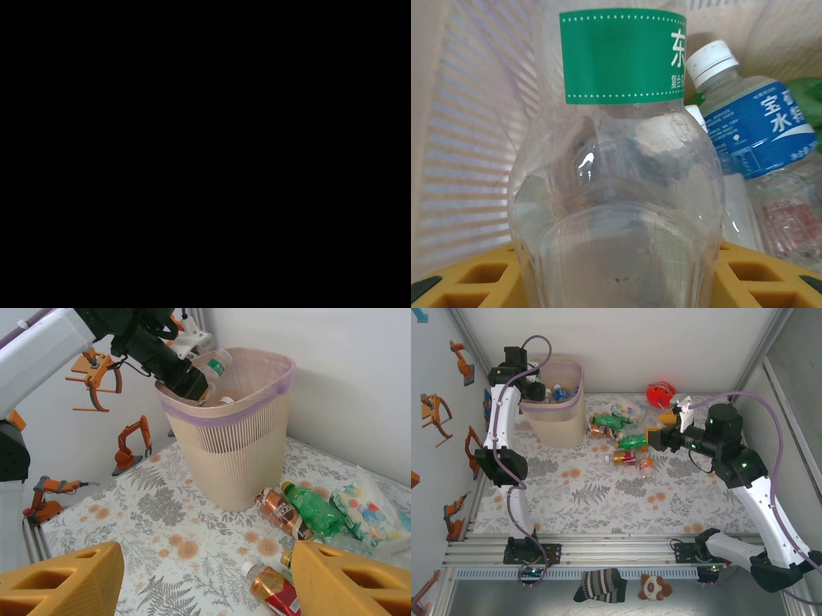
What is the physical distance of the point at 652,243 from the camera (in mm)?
64

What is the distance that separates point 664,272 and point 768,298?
0.024 m

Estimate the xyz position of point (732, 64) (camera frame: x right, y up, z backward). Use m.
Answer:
(0.076, 0.057, -0.159)

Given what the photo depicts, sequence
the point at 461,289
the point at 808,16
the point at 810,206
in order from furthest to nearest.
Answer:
the point at 808,16 → the point at 810,206 → the point at 461,289

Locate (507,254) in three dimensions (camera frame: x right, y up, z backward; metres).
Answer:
(-0.031, -0.029, -0.073)

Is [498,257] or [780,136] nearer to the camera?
[498,257]

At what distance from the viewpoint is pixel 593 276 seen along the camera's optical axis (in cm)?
6.3

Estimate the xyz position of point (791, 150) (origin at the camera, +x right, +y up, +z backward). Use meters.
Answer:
(0.101, 0.002, -0.143)

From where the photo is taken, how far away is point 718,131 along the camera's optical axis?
6.31 inches

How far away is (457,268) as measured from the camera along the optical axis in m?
0.067

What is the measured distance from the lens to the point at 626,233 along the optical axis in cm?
6.3

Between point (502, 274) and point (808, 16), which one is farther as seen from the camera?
point (808, 16)

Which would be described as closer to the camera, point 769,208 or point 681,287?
point 681,287

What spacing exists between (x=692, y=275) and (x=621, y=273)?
0.72 inches

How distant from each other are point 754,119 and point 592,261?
12.9cm

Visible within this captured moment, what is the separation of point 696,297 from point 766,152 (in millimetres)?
112

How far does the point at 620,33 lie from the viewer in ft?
0.223

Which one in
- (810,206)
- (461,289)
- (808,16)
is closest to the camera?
(461,289)

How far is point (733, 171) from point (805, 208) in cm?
4.2

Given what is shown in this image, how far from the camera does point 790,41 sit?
0.184 meters

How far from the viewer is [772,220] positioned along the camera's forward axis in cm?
14.7

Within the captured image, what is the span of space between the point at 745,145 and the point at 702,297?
4.34 inches

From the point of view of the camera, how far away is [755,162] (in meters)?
0.148
